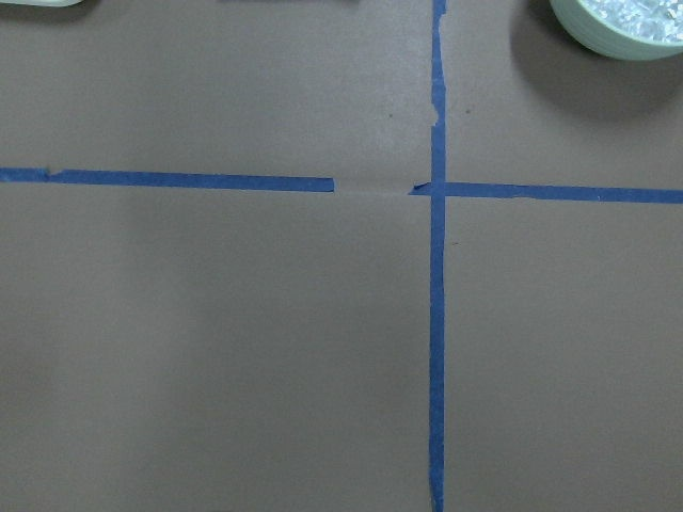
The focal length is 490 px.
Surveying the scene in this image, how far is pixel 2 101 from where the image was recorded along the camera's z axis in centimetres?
34.0

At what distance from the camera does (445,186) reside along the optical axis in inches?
13.39

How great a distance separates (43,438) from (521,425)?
1.008ft

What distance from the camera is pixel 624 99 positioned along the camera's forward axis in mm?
351

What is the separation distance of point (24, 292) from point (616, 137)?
418 mm

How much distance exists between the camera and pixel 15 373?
0.318 m

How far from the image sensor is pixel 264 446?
0.316 metres

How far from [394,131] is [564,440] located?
234 millimetres

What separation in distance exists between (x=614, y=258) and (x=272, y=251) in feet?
0.762

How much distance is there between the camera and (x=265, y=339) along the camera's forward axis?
32.4 cm

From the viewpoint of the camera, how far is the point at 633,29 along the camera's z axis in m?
0.320

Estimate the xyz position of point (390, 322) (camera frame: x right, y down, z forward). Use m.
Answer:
(0.031, 0.045, 0.327)

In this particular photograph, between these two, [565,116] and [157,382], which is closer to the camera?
[157,382]

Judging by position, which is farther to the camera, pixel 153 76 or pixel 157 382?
pixel 153 76

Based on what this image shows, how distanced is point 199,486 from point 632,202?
13.62 inches

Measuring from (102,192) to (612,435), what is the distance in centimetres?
37.4

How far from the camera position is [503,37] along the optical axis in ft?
1.164

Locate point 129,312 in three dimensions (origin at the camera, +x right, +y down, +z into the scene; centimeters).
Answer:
(-14.0, 3.8, 32.4)

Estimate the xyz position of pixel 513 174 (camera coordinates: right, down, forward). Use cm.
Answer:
(11.9, -5.5, 34.2)

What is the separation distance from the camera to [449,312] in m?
0.329
